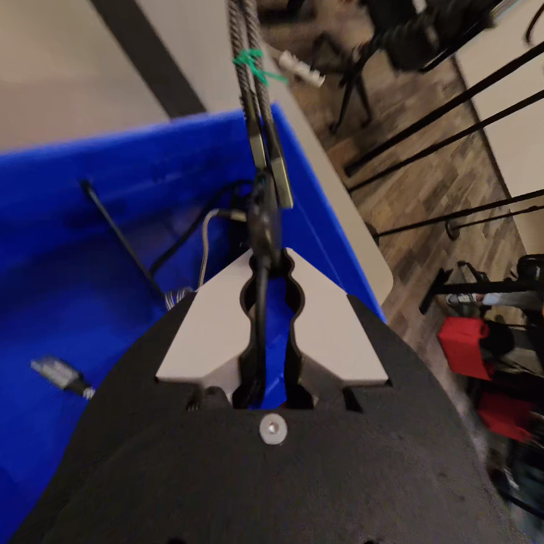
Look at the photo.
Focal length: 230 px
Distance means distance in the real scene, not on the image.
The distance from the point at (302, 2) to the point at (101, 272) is 214.7 centimeters.
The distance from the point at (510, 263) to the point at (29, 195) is 468.7 centimeters.
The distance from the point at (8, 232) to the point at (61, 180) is 5.1 centimeters.
